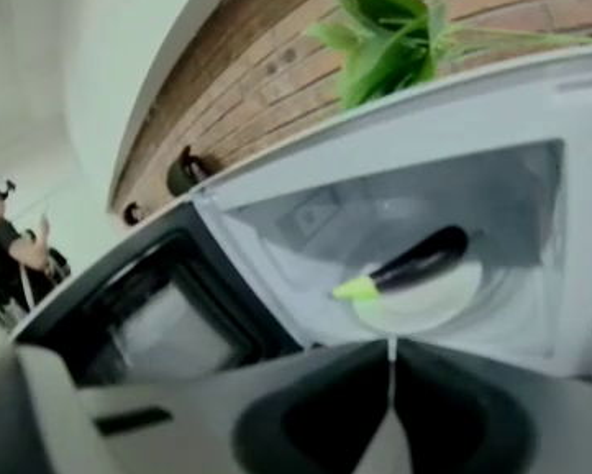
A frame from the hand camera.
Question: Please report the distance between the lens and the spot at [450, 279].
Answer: about 9.3 in

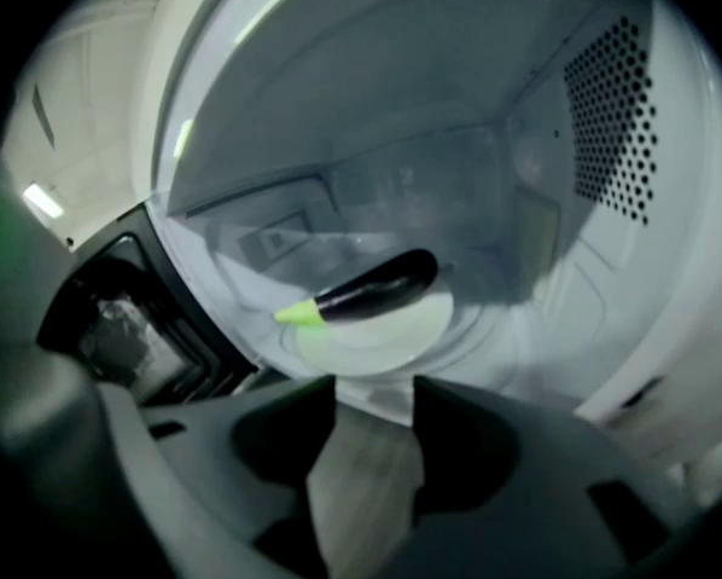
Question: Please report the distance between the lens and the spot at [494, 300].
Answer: about 5.6 in

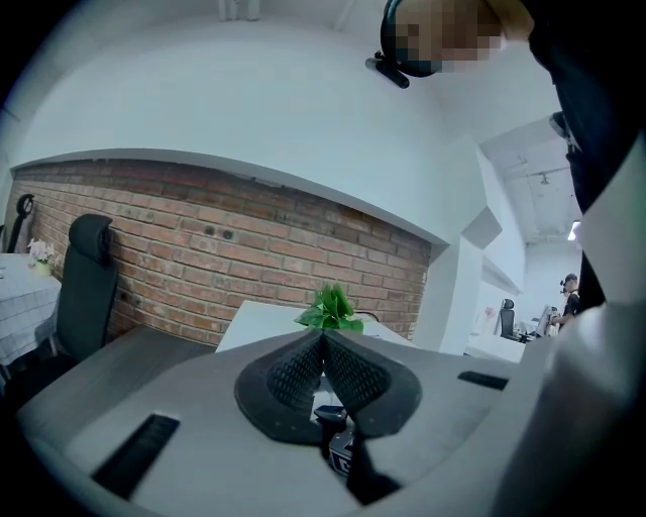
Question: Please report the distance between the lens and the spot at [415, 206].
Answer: about 23.8 in

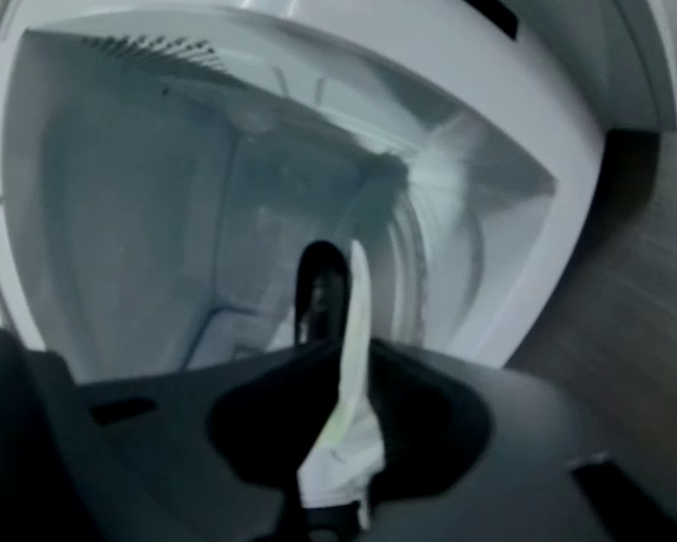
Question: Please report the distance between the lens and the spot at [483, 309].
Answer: about 2.6 in

